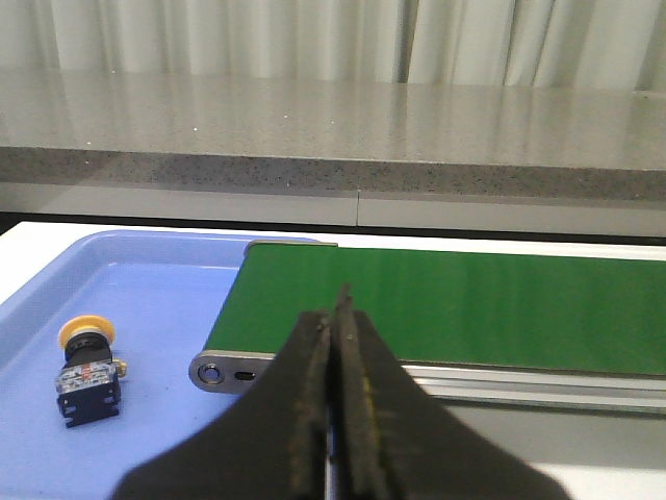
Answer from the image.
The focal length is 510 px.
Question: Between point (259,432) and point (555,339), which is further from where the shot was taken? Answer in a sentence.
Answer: Checking point (555,339) against point (259,432), the farther from the camera turns out to be point (555,339).

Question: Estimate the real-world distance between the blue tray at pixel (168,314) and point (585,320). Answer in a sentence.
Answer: The real-world distance between the blue tray at pixel (168,314) and point (585,320) is approximately 13.3 in.

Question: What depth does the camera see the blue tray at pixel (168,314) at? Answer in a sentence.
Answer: The photo places the blue tray at pixel (168,314) at a depth of 18.0 in.

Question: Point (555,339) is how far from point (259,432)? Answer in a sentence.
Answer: A straight line from point (259,432) to point (555,339) would be 11.9 in long.

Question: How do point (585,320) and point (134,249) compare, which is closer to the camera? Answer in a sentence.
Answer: Of point (585,320) and point (134,249), the camera is closer to point (585,320).

